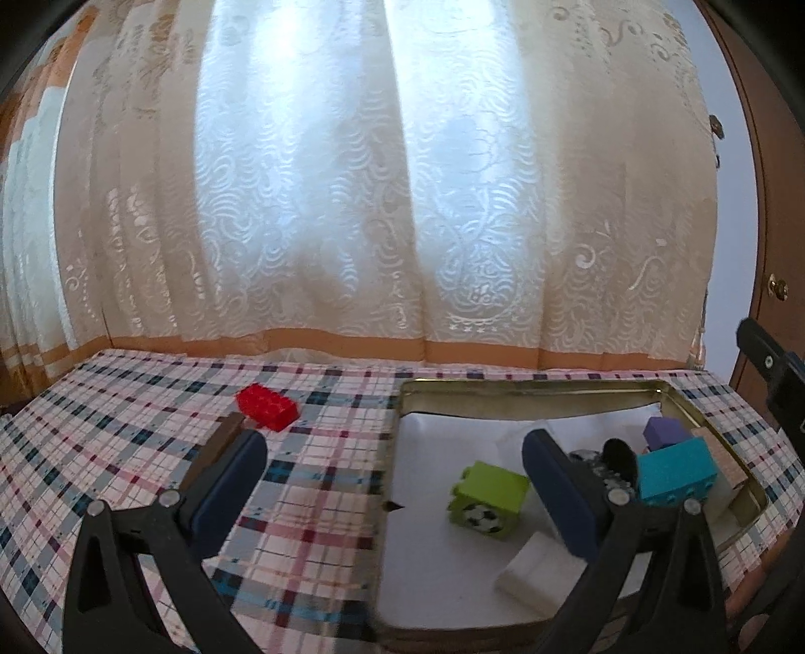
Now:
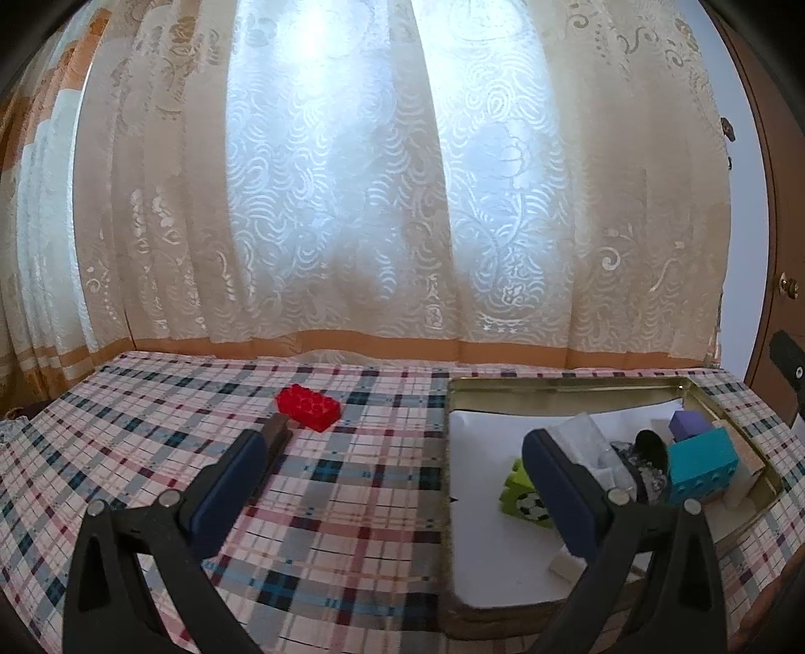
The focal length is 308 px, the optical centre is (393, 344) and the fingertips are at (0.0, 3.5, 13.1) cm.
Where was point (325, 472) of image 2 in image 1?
[276, 472]
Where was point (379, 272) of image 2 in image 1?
[341, 271]
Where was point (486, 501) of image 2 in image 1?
[432, 510]
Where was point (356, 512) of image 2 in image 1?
[303, 514]
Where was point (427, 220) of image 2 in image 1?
[389, 216]
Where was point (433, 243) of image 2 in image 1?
[395, 240]
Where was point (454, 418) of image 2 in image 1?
[408, 421]
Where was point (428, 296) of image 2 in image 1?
[391, 294]
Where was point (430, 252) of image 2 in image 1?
[392, 250]
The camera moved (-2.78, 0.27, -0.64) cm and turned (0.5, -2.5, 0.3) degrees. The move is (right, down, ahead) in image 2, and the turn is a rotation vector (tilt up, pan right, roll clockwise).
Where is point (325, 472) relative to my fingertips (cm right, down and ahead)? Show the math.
Same point in image 1: (276, 472)
Lens distortion: too large to triangulate
Estimated depth: about 22.5 cm
Right of the camera: about -5.4 cm
Down from the camera: about 10.1 cm
From the fingertips = (right, down, depth) - fingertips = (-5.4, 10.1, 22.5) - (0.0, 3.5, 13.1) = (-5.4, 6.6, 9.4) cm
Between the fingers? no
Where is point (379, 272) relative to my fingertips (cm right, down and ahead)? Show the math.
Same point in image 1: (341, 271)
Lens distortion: small
Corrected for the turn = (341, 271) rotated by (-0.5, 2.5, -0.3) degrees = (354, 275)
Disparity in x = 354 - 379 = -25 px
Pixels from centre = 354 - 393 = -39 px
Depth = (focal length * move right - pixels from centre * move ahead) / disparity = (308 * (-2.78) - (-39) * (-0.64)) / (-25) = (-856.24 - 24.96) / (-25) = -881.2 / (-25) = 35.2 cm
Right of the camera = (x - centre x) * depth / focal length = (379 - 393) * 35.2 / 308 = -1.6 cm
Down from the camera = (y - centre y) * depth / focal length = (272 - 344) * 35.2 / 308 = -8.2 cm
From the fingertips = (right, down, depth) - fingertips = (-1.6, -8.2, 35.2) - (0.0, 3.5, 13.1) = (-1.6, -11.7, 22.1) cm
Between the fingers? no
